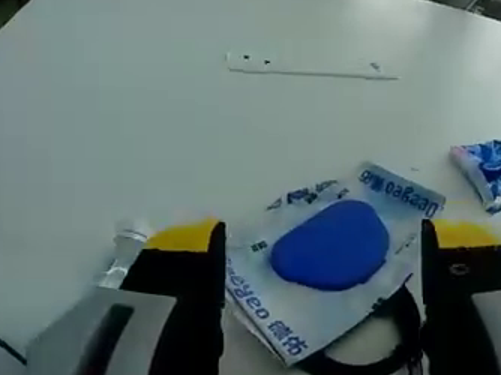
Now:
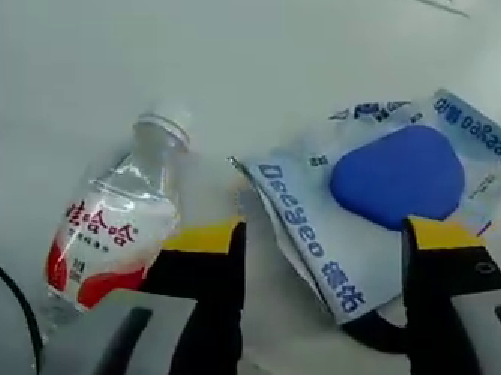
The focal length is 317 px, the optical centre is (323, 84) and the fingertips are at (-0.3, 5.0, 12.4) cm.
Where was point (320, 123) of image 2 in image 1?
[258, 215]
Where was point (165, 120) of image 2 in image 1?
[134, 232]
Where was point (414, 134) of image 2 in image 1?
[341, 208]
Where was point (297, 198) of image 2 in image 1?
[244, 278]
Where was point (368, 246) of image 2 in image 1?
[307, 305]
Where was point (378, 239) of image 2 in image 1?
[315, 299]
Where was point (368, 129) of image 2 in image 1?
[300, 212]
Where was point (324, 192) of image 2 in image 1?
[266, 270]
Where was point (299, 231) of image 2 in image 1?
[247, 301]
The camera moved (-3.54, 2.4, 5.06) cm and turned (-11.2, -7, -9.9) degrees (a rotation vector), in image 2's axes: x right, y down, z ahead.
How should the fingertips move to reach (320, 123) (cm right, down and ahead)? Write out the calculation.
Same point in image 1: (258, 215)
Lens distortion: too large to triangulate
Depth by eye ≈ 21.6 cm
Right of the camera = (x − centre x) × depth / focal length = (320 − 323) × 21.6 / 317 = -0.2 cm
Down from the camera = (y − centre y) × depth / focal length = (123 − 84) × 21.6 / 317 = 2.7 cm
From the fingertips = (right, down, depth) − fingertips = (-0.2, 2.7, 21.6) − (-0.3, 5.0, 12.4) = (0.1, -2.3, 9.2) cm
Would the fingertips close on that exact spot? no
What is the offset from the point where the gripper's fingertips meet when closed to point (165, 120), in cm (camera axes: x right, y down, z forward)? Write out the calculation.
Same point in image 1: (134, 232)
Lens distortion: too large to triangulate
Depth by eye ≈ 14.6 cm
Right of the camera ≈ -8.0 cm
Down from the camera ≈ 1.9 cm
From the fingertips = (right, down, depth) − fingertips = (-8.0, 1.9, 14.6) − (-0.3, 5.0, 12.4) = (-7.7, -3.1, 2.2) cm
Would the fingertips close on that exact spot? no
